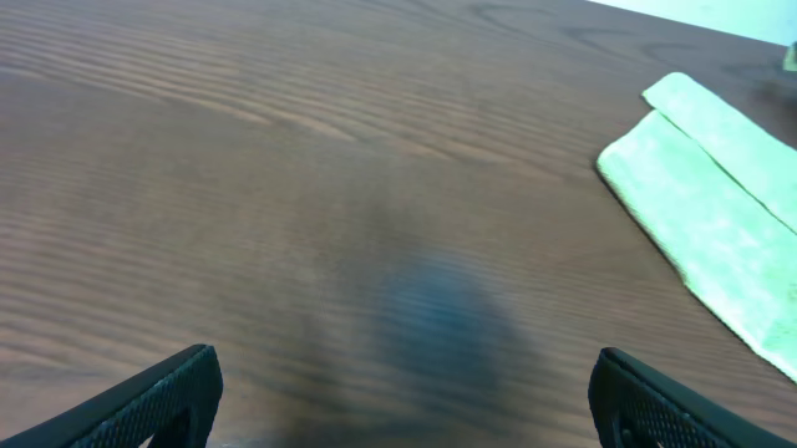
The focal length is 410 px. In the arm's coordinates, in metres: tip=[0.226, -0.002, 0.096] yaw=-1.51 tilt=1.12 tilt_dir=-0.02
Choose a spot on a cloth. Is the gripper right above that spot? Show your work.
Cloth: at (712, 210)
Going straight down, the gripper lands at: (357, 444)
Offset right in the picture ≈ 0.264 m
Offset up in the picture ≈ 0.169 m
Picture right, in the arm's axes = (cos(yaw), sin(yaw)) = (cos(-1.51), sin(-1.51)) = (0.061, -0.998)
Picture up, in the arm's axes = (-sin(yaw), cos(yaw)) = (0.998, 0.061)
Move = offset right * picture right + offset up * picture up = 0.264 * (0.061, -0.998) + 0.169 * (0.998, 0.061) = (0.185, -0.253) m
New position = tip + move = (0.226, -0.002) + (0.185, -0.253) = (0.411, -0.255) m
Distance to move = sqrt(0.185^2 + (-0.253)^2) = 0.313 m
Lined up (within 0.02 m)? 0.313 >= 0.02, so no
